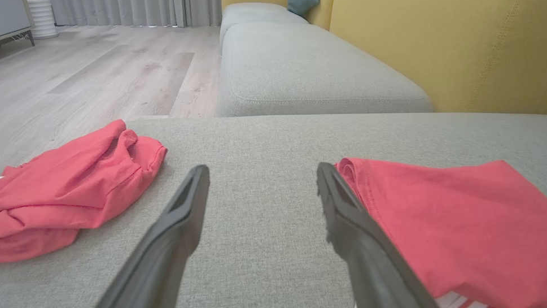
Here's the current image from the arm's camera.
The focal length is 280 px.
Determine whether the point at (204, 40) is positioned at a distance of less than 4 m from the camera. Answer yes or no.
yes

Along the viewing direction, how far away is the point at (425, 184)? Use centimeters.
It's about 27.2 cm away.

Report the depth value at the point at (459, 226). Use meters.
I'd estimate 0.242 m.

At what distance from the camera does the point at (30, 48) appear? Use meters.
Looks like 2.246 m.

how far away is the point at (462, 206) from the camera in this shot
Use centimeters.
Close to 25.5 cm.

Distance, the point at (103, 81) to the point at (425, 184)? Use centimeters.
Straight line: 189.2 cm.

